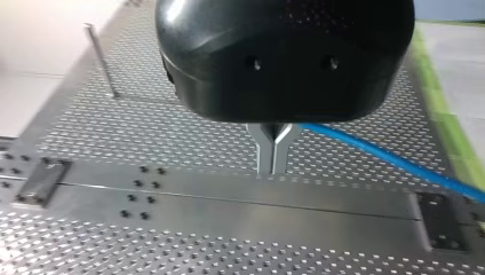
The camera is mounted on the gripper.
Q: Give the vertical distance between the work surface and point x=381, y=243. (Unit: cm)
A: 0.0 centimetres.
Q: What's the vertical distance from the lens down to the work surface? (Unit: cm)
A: 44.9 centimetres.
